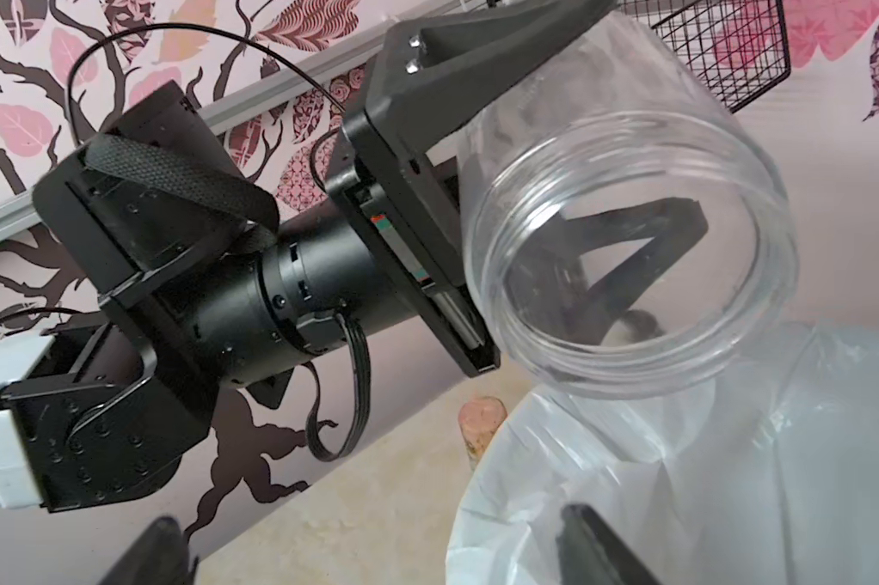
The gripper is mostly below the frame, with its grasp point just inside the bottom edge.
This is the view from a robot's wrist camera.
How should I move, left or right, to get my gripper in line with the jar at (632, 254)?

Right

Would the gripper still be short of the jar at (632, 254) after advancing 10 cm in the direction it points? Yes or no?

No

